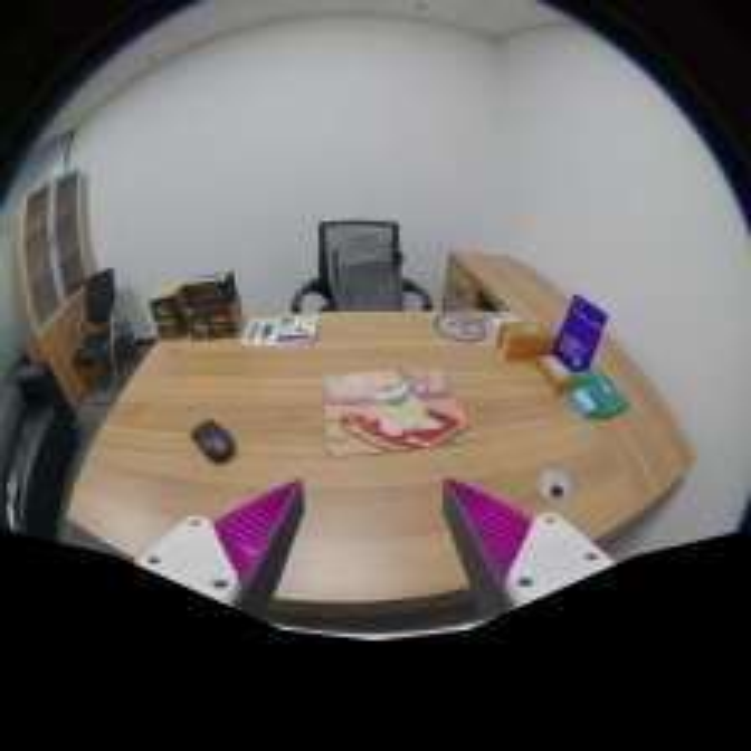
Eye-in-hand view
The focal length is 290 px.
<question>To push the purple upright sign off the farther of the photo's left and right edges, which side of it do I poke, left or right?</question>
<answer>Right</answer>
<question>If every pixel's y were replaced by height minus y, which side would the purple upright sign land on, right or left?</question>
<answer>Right</answer>
